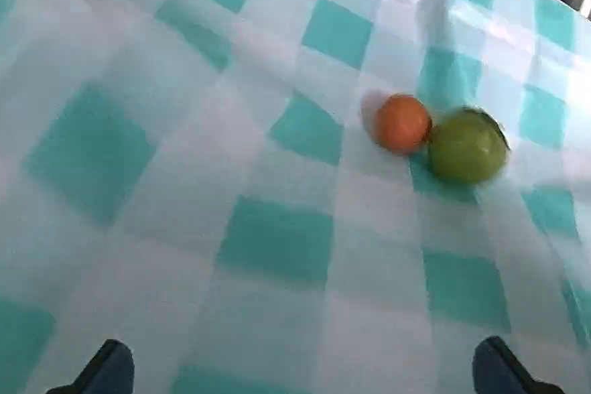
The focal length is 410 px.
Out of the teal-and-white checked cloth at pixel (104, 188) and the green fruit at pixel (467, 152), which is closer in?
The teal-and-white checked cloth.

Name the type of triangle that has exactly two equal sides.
An isosceles triangle

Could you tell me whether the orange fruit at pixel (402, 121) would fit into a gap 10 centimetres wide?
Yes.

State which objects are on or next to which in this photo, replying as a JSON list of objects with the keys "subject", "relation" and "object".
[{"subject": "orange round object", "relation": "next to", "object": "green round object"}, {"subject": "orange round object", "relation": "on", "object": "checked cloth"}, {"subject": "green round object", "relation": "on", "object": "checked cloth"}]

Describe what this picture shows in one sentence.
A small orange ball-like object and a round green fruit-like object sit side by side on a teal-and-white checked cloth, with two dark gripper fingertips at the bottom edge.

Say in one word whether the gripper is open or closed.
Open

